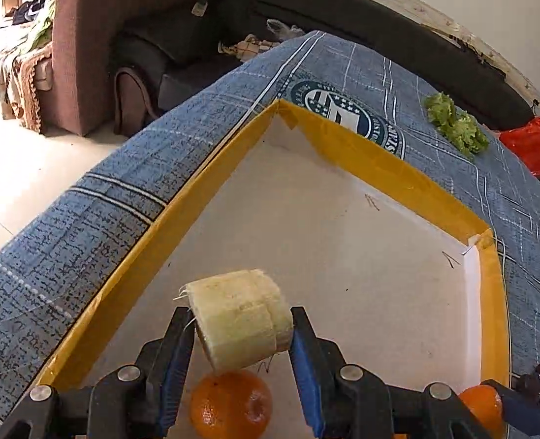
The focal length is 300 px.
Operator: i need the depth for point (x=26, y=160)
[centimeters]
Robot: 102.5 cm.
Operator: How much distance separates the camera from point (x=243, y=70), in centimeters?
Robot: I'd say 33.1 cm.
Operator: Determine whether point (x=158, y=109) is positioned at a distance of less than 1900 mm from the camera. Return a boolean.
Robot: true
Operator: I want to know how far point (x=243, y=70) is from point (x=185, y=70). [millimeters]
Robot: Somewhere around 876 mm.
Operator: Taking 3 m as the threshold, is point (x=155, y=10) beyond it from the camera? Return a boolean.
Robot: false
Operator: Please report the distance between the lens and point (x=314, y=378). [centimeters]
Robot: It's roughly 7.5 cm from the lens.
